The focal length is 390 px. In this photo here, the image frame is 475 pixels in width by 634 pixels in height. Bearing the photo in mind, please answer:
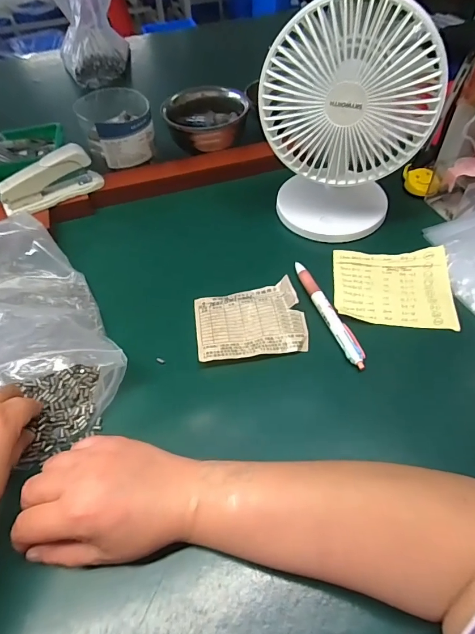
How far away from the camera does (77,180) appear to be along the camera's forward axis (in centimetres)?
51.5

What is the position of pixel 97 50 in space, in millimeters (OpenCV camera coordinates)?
(-266, -507, 752)

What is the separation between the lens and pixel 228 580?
0.272 metres

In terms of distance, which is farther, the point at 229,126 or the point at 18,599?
the point at 229,126

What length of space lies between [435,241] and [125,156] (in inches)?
16.09

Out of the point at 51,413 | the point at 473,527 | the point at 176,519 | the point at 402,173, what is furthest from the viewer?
the point at 402,173

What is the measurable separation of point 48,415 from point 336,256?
0.340m

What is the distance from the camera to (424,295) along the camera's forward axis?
0.414 meters

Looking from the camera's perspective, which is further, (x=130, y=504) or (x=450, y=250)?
(x=450, y=250)

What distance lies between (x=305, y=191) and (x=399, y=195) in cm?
12.6

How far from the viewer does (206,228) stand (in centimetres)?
56.9

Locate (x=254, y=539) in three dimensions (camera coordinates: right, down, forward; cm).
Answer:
(1.1, 14.3, 25.3)

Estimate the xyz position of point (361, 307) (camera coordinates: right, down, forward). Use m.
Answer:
(0.130, -0.010, 0.413)

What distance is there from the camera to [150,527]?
254 mm

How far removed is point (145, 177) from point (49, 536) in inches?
17.58

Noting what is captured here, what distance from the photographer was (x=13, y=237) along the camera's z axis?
17.47 inches

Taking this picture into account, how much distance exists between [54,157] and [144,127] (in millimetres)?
126

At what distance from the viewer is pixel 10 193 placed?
47.4 cm

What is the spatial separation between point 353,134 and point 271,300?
0.182m

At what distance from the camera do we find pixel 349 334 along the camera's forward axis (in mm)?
376

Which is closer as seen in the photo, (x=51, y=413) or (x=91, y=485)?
(x=91, y=485)

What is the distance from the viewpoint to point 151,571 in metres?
0.276

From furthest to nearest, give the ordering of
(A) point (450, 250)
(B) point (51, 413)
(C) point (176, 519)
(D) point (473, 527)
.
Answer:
(A) point (450, 250), (B) point (51, 413), (C) point (176, 519), (D) point (473, 527)
